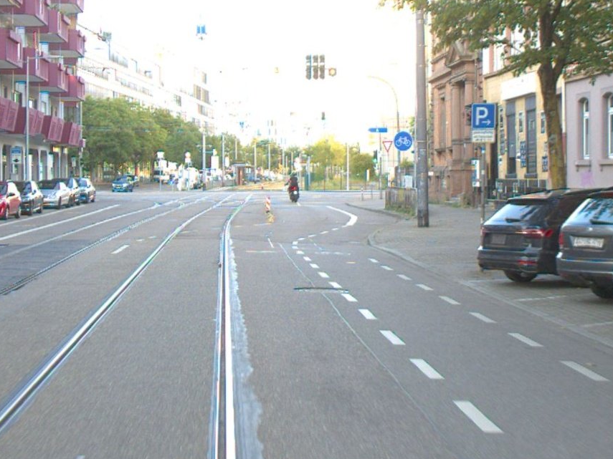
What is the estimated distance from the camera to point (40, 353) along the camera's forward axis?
33.0ft

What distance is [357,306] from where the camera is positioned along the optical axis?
14.3 m

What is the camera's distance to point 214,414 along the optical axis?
7.52m

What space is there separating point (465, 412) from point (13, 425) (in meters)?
2.94

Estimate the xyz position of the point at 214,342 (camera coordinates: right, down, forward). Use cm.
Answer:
(-86, 100, 1076)

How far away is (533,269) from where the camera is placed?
1746 cm

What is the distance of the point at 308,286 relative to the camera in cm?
1710

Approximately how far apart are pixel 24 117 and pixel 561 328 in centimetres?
4608

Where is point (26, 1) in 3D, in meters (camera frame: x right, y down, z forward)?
(-13.54, -10.54, 55.27)

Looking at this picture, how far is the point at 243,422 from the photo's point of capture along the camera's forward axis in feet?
23.6

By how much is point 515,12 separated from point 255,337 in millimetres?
9844

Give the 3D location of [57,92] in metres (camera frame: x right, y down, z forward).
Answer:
(-14.54, -7.63, 66.90)

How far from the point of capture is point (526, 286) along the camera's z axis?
58.5 feet

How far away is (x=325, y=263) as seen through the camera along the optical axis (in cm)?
2211

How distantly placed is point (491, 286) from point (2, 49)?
35.1 m

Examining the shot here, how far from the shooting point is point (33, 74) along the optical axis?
2189 inches
